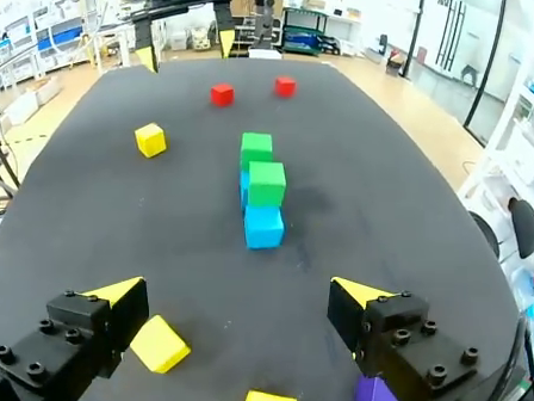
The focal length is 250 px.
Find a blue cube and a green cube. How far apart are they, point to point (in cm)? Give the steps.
Blue cube: pixel (265, 226), depth: about 21.4 cm
Green cube: pixel (267, 186), depth: about 21.1 cm
Difference in the image plane: about 3.4 cm
Depth difference = 21.4 - 21.1 = 0.3 cm
Total distance = sqrt(difference in the image plane^2 + depth difference^2) = sqrt(3.4^2 + 0.3^2) = 3.4 cm
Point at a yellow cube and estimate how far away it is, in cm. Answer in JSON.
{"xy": [156, 344], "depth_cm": 13.6}
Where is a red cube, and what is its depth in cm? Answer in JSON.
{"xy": [222, 93], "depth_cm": 40.6}
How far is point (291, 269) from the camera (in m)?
0.218
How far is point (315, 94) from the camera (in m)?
0.494
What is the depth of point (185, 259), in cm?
21.9
